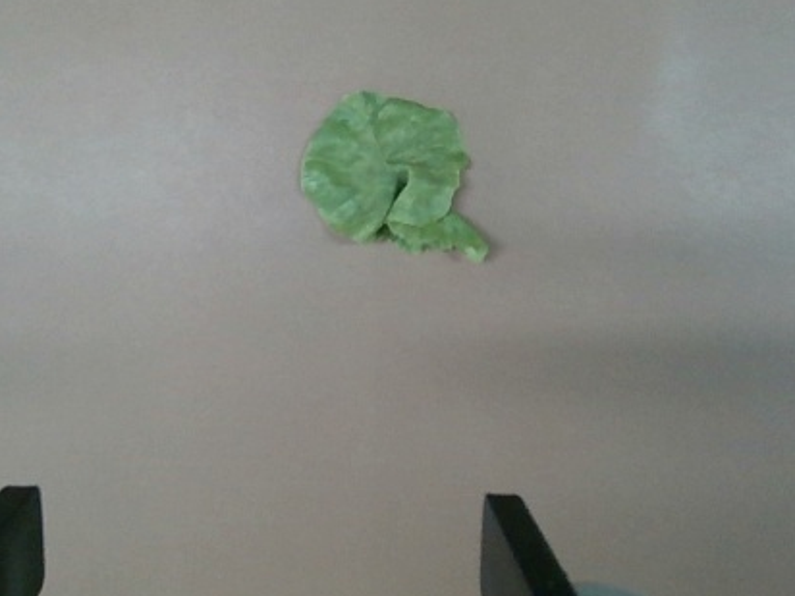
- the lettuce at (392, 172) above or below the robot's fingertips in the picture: above
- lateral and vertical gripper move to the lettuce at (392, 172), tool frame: 7 centimeters to the right / 8 centimeters up
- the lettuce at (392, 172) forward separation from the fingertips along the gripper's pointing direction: 36 centimeters
